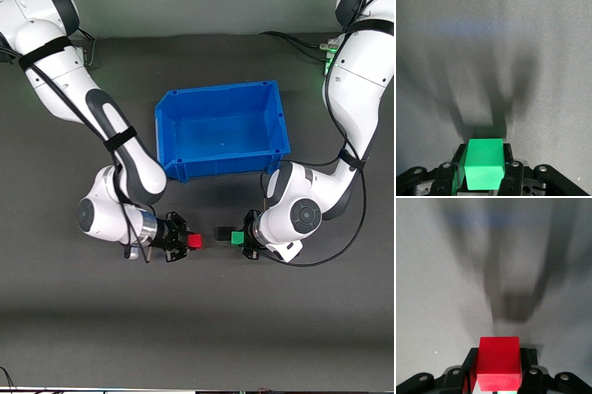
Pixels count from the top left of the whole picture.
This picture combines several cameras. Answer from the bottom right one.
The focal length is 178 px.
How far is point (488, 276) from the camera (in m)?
0.152
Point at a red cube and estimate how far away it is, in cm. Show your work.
Location: (499, 362)
Edges: (498, 337), (498, 391)
Size in pixels = 391 - 337 = 54 px
True size ~ 4.4 cm
Distance from the camera = focal length * true size / size in pixels = 178 * 4.4 / 54 = 14.5 cm
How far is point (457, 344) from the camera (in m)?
0.225
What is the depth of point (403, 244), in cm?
13.0
